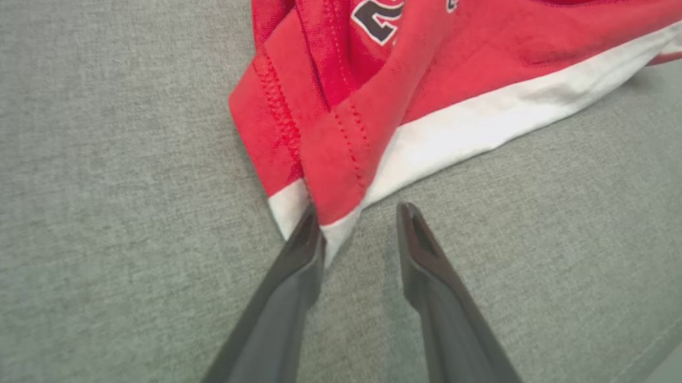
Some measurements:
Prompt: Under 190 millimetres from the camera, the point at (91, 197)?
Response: yes

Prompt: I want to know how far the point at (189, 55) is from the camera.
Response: 124 millimetres

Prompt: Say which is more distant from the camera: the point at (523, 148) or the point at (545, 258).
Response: the point at (523, 148)

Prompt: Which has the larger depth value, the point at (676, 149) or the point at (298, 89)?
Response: the point at (676, 149)

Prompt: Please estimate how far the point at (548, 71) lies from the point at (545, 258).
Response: 97 millimetres

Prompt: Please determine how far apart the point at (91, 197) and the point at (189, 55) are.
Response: 65 millimetres

